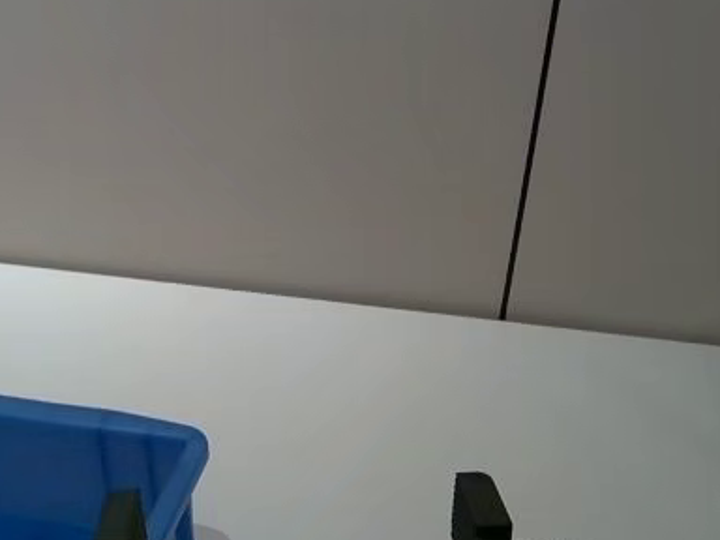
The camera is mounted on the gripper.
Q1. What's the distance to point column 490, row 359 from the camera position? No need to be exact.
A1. From the lens, point column 490, row 359 is about 51 cm away.

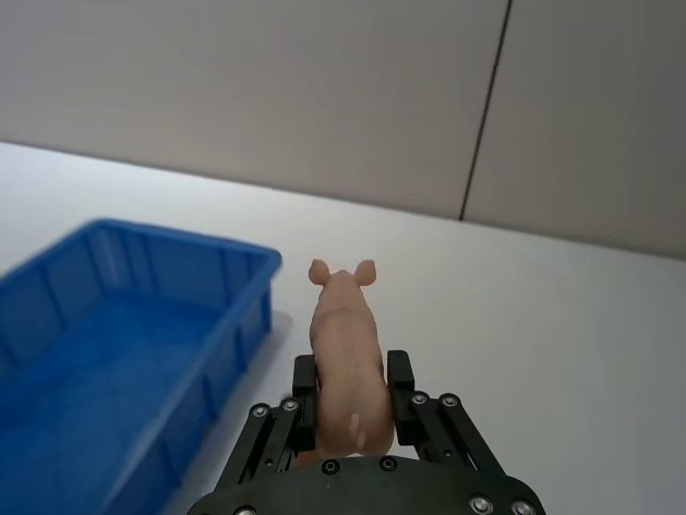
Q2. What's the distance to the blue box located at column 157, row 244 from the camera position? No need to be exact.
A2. From the lens, the blue box located at column 157, row 244 is about 36 cm away.

